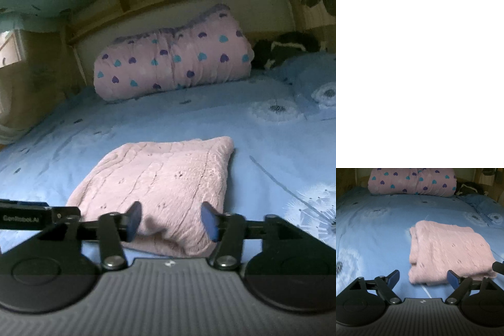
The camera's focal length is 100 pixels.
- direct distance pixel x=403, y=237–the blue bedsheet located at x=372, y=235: 120 millimeters
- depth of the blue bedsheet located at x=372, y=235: 318 millimeters
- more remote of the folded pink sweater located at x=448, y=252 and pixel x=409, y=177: Pixel x=409, y=177
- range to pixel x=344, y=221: 397 millimeters
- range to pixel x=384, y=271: 214 millimeters
